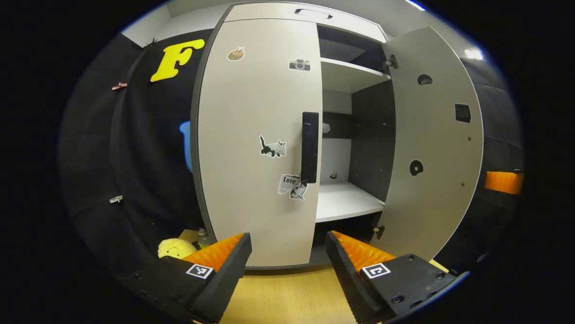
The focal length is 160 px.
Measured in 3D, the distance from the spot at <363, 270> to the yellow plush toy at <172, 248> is 0.734 meters.
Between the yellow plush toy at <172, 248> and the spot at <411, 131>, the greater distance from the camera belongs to the yellow plush toy at <172, 248>.
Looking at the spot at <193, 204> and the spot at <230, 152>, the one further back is the spot at <193, 204>.
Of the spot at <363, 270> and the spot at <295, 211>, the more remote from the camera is the spot at <295, 211>.
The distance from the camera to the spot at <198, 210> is 0.696 meters.
